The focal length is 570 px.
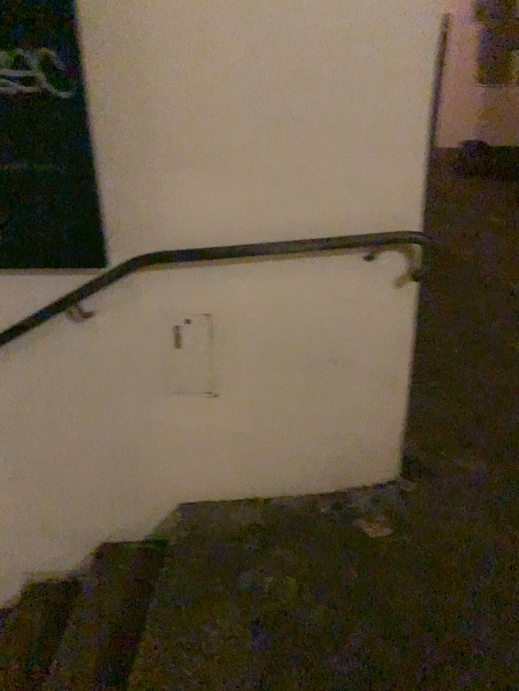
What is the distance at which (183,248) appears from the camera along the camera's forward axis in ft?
5.26

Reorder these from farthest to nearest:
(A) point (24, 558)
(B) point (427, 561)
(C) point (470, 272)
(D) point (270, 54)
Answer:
(C) point (470, 272) → (A) point (24, 558) → (B) point (427, 561) → (D) point (270, 54)

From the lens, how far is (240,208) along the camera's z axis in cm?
156

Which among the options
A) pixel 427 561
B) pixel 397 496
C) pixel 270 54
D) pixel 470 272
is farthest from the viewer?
pixel 470 272

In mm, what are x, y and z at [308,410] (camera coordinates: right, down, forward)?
(159, 231, 1833)

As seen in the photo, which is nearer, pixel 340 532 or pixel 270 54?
pixel 270 54

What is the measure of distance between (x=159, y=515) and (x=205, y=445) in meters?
0.33

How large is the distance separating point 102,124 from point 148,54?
0.68ft

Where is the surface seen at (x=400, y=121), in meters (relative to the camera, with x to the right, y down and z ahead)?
(0.37, -0.57, 1.50)

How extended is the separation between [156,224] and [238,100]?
15.3 inches

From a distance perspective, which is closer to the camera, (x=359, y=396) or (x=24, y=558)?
(x=359, y=396)

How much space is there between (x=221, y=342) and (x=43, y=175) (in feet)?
2.19

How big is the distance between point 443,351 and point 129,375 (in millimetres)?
1685

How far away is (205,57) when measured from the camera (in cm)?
139

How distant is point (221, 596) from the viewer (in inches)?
62.6

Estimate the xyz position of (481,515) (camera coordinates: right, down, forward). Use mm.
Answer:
(687, 548, 1769)

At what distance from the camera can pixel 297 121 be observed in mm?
1461

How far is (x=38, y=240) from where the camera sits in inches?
59.9

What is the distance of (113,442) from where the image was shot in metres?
1.86

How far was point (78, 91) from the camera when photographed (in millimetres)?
1397

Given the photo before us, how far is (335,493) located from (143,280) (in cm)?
96

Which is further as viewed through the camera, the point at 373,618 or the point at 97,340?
the point at 97,340

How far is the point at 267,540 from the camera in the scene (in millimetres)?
1767
